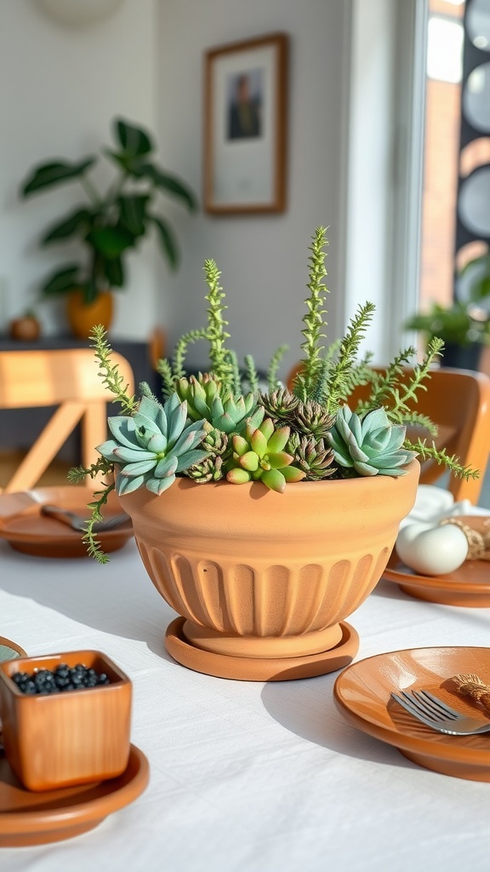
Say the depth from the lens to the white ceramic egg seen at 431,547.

about 146.0 cm

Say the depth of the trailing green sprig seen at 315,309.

about 124.5 cm

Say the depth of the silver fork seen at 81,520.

about 167.0 cm

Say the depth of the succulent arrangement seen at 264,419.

about 122.7 cm

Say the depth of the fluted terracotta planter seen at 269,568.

about 118.0 cm

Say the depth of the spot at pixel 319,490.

about 115.1 cm

